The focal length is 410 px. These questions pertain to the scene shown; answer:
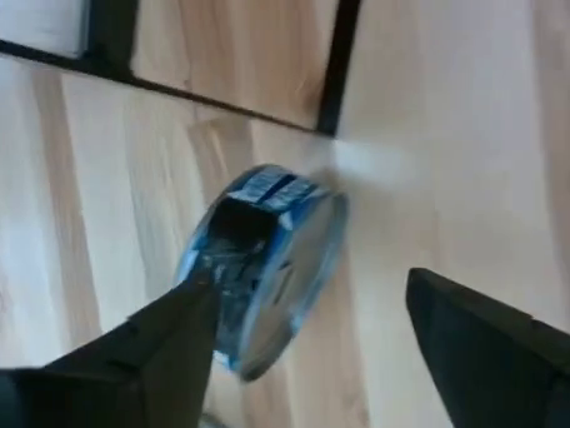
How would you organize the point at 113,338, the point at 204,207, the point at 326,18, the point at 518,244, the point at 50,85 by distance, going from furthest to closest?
1. the point at 50,85
2. the point at 204,207
3. the point at 326,18
4. the point at 518,244
5. the point at 113,338

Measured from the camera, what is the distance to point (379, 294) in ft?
0.64

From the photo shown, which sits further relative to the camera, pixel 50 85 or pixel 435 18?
pixel 50 85

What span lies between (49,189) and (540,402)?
0.960 feet

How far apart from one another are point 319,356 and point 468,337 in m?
0.14

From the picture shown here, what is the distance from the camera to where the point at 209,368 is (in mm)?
93

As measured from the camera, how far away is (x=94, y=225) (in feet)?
0.85

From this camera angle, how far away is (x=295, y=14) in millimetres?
199

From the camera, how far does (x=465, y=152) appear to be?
176 mm

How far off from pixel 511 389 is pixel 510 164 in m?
0.13

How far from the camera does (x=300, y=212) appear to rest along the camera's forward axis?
0.14 m

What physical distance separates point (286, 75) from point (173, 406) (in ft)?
0.56

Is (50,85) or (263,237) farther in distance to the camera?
(50,85)

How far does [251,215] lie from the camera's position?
13.2cm

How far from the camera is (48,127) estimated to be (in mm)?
266

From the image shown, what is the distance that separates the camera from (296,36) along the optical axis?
0.655 feet

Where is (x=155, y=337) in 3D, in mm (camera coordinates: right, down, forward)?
(-22, 21, 68)

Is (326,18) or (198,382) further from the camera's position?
(326,18)

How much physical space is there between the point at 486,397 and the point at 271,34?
18.6 centimetres

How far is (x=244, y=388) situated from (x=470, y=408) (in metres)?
0.17

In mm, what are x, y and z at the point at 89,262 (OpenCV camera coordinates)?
(-129, 32, 263)

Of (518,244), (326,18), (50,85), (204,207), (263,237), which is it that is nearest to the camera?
(263,237)

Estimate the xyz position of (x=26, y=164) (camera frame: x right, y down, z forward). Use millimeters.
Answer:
(-180, -34, 277)
